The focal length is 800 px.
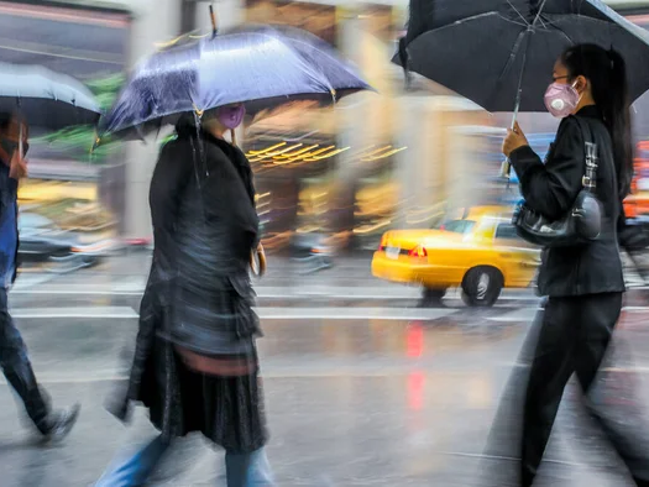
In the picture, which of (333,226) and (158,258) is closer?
(158,258)

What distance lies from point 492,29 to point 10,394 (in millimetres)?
3946

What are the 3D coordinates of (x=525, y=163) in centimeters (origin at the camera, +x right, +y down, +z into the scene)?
(76, -30, 302)

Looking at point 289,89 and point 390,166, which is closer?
point 289,89

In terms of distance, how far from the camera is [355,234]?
20.4 meters

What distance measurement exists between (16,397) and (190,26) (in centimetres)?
1107

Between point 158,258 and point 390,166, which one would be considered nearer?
point 158,258

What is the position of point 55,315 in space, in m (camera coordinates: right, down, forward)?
(-3.16, 0.85, 9.31)

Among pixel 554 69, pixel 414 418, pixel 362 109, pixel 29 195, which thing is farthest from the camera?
pixel 362 109

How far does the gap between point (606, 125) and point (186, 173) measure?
1.66m

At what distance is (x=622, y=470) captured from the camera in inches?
151

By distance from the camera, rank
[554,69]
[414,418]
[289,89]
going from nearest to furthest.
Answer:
[289,89] → [554,69] → [414,418]

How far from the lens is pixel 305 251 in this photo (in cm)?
1587

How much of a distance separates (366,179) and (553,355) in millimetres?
17968

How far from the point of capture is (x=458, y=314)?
9.80 m

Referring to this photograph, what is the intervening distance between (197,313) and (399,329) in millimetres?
6172

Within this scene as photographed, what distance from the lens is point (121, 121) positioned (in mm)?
2712

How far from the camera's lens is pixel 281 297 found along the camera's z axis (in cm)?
1211

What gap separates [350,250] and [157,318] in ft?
56.3

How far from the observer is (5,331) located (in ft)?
13.7

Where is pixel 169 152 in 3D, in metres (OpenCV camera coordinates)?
(-0.54, -0.32, 2.76)

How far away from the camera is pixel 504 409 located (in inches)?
129

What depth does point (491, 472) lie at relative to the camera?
146 inches
